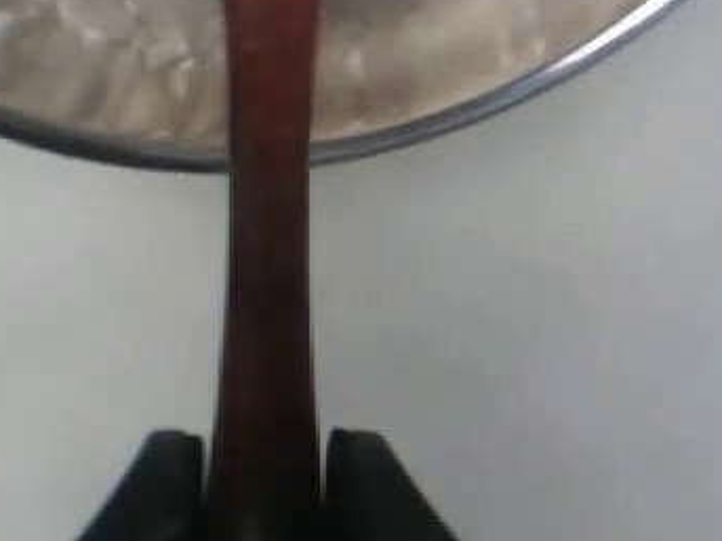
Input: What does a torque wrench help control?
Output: A torque wrench helps control how tightly a bolt or nut is turned.
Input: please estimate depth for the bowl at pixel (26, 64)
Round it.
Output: 13 centimetres
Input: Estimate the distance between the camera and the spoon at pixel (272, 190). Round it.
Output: 10 centimetres
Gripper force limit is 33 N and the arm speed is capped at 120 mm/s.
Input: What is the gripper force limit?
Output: The gripper force limit is 33 N.
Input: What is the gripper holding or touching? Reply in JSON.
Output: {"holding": "long dark reddish-brown handle"}
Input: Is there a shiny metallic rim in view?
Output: Yes, a shiny metallic rim curves across the top of the photo.
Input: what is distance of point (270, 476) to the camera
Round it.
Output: 10 centimetres
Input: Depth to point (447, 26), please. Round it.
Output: 14 centimetres
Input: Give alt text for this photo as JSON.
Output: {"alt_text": "A gripper holds a dark reddish handle reaching over a metal-rimmed container on a pale surface."}
